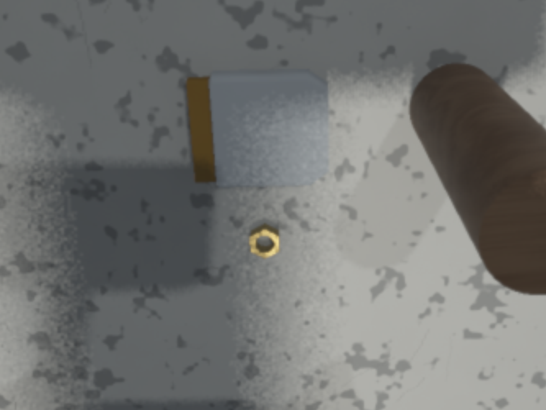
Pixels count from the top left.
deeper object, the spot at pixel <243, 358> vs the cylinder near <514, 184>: the spot at pixel <243, 358>
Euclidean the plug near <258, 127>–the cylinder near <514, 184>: 96 mm
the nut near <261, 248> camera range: 235 mm
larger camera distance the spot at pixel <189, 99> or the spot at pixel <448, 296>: the spot at pixel <448, 296>
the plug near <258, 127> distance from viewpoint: 210 mm
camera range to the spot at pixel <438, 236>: 234 mm
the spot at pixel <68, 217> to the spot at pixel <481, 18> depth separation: 31 mm
